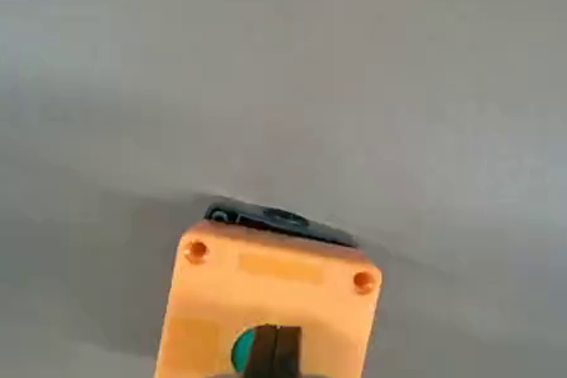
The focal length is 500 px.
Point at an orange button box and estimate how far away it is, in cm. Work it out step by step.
Position in the image: (267, 307)
Edges: (168, 295), (371, 332)
Size in the image = √((371 - 168)² + (332 - 295)²) = 206 px
Real size ≈ 7.1 cm
Distance = focal length · real size / size in the image = 500 · 7.1 / 206 = 17.2 cm
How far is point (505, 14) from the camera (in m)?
0.240
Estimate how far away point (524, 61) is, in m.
0.243
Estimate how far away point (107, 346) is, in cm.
24.2
